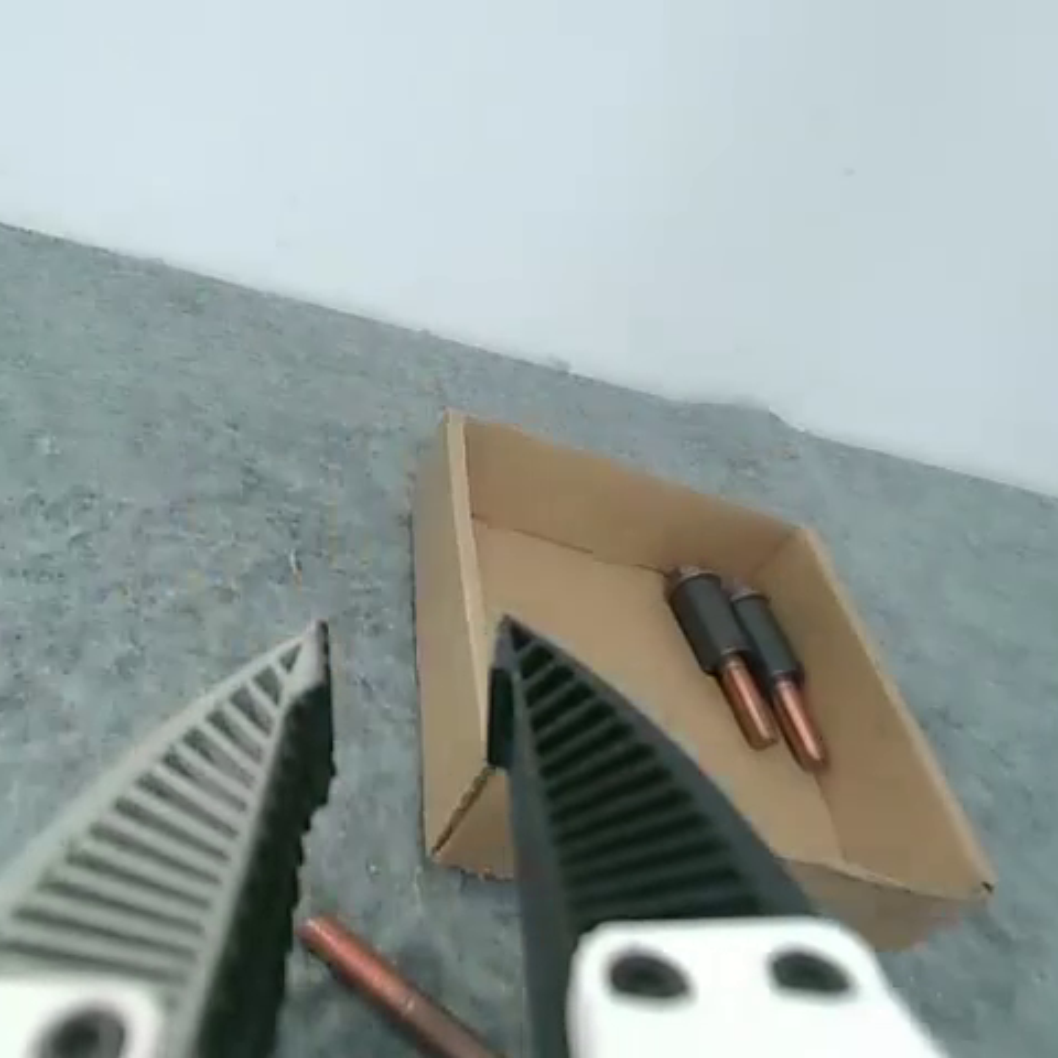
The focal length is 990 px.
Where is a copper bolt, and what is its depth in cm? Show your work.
Location: (739, 684)
Edge pixels: (727, 660), (767, 746)
Apparent size = √((767 - 727)² + (746 - 660)²) = 95 px
Physical size ≈ 3.2 cm
Distance from the camera = focal length · physical size / apparent size = 990 · 3.2 / 95 = 33.3 cm
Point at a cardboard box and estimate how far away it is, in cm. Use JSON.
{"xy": [556, 538], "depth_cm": 38.0}
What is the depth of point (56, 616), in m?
0.260
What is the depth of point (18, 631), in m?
0.252
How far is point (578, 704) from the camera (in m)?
0.114
